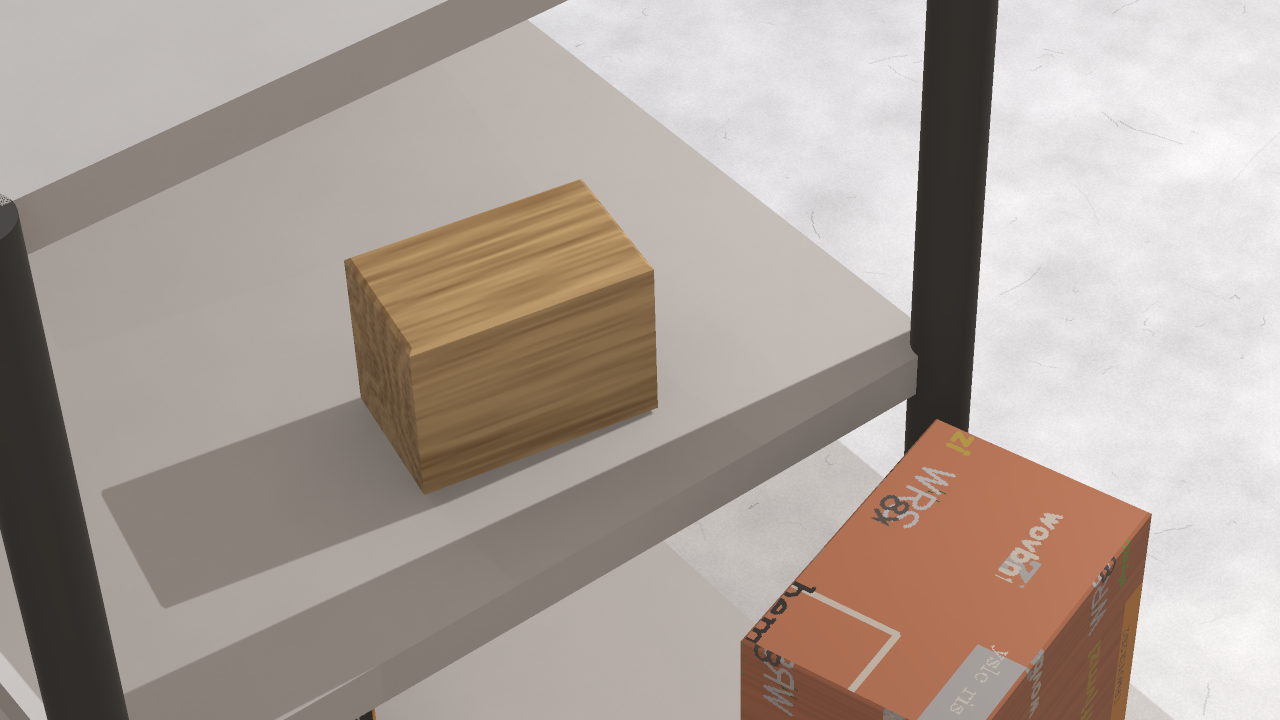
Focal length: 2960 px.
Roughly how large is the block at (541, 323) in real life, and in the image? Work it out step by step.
Physical size: about 8.4 cm
Endpoints: (359, 386), (653, 285)
Apparent size = sqrt((653 - 359)^2 + (386 - 285)^2) = 311 px
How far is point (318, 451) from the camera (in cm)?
76.2
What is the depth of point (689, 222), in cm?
82.5
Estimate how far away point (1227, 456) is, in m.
1.024
